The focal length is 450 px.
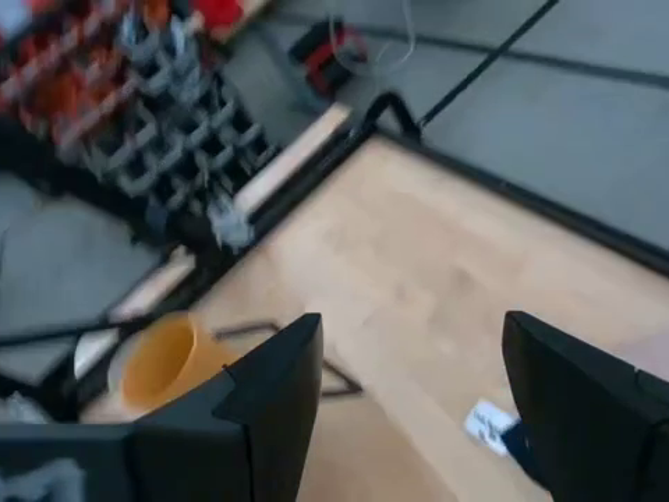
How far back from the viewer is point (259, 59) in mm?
3824

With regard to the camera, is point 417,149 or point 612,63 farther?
point 612,63

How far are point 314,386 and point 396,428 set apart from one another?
1.424 ft

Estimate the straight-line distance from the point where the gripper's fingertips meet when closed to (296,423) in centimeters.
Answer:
3.9

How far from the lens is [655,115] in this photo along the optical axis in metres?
1.50

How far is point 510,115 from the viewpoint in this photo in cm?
188.1

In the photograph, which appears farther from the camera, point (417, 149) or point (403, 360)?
point (417, 149)

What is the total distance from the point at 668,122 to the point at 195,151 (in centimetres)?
199.7

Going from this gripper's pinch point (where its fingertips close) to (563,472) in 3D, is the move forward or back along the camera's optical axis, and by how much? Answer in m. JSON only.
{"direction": "back", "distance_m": 0.032}

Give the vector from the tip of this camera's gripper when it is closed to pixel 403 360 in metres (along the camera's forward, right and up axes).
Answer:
(0.426, 0.064, -0.112)

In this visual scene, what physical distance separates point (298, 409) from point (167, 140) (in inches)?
92.50

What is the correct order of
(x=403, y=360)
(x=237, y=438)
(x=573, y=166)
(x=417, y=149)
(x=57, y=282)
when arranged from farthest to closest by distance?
(x=57, y=282), (x=573, y=166), (x=417, y=149), (x=403, y=360), (x=237, y=438)

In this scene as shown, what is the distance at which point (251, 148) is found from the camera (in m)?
2.38

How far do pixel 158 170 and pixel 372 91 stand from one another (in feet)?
4.09

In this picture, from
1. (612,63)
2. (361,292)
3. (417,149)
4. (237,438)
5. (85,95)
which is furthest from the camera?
(85,95)

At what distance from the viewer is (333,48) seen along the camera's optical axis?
8.604ft

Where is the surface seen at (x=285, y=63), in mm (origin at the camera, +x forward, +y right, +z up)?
(2619, -279, 1076)

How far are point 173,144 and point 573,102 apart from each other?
180.2 centimetres

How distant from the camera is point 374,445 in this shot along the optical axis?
0.49 metres

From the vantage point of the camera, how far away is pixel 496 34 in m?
2.28

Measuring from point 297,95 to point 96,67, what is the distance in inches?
52.87

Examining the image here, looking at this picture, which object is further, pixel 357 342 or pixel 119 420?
pixel 119 420

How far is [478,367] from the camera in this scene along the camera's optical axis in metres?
0.48

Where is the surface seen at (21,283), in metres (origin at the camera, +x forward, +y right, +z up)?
(3.431, -2.269, -0.240)

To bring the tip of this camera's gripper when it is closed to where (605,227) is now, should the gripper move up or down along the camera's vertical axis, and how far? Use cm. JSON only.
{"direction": "up", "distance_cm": 4.5}

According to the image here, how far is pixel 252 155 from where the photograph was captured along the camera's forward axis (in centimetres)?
238.0

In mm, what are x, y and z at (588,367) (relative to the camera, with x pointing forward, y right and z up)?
(71, 42, -19)
